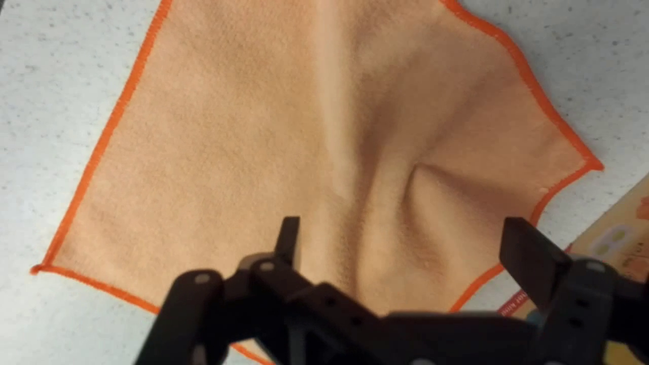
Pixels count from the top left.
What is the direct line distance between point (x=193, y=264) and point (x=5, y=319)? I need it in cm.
13.9 cm.

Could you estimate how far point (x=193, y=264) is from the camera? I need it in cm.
24.9 cm.

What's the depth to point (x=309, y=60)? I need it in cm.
20.5 cm.

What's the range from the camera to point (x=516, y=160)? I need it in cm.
23.2 cm.

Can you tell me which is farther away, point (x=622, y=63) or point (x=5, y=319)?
Point (x=5, y=319).

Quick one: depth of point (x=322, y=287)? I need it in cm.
9.8 cm.

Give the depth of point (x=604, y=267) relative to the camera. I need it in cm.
11.4 cm.

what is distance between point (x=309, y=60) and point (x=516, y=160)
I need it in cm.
14.1 cm.

